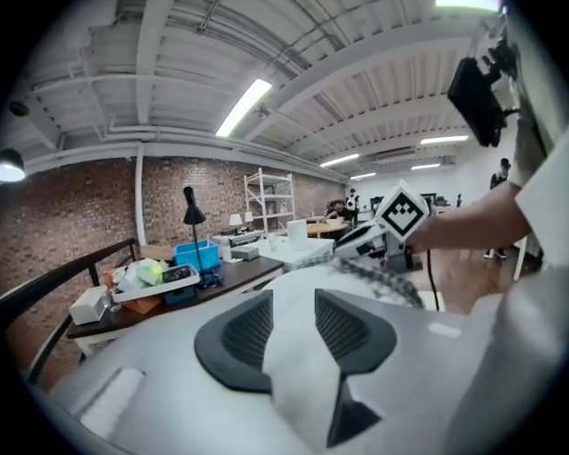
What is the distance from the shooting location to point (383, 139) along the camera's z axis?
3129 mm

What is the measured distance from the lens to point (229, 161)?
282.5cm

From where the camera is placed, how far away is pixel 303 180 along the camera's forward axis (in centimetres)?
462.9

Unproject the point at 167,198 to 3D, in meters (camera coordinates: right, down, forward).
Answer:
(-2.102, -0.502, 2.001)

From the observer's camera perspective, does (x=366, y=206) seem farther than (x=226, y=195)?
Yes

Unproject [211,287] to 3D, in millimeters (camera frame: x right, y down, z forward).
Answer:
(-367, 304, 613)

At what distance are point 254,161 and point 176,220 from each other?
2.25m

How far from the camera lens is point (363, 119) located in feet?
7.02

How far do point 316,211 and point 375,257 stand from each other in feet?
16.65

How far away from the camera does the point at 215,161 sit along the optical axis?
2.61 meters

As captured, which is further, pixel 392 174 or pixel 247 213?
pixel 392 174

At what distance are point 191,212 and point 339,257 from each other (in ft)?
2.31

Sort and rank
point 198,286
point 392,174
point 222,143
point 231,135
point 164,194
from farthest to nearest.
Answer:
1. point 392,174
2. point 231,135
3. point 222,143
4. point 164,194
5. point 198,286

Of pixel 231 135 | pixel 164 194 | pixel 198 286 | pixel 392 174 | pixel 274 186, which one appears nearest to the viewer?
pixel 198 286

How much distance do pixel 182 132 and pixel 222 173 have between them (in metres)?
1.16

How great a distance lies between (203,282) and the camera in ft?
2.04

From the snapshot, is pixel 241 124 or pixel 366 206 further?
pixel 366 206

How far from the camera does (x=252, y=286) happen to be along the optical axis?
0.72m

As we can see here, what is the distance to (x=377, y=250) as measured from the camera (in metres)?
0.23

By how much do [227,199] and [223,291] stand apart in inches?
102.07

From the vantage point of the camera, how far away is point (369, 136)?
3.05m

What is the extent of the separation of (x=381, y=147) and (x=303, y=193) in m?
2.95

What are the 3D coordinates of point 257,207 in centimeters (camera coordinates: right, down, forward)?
(-67.2, -49.3, 333.5)
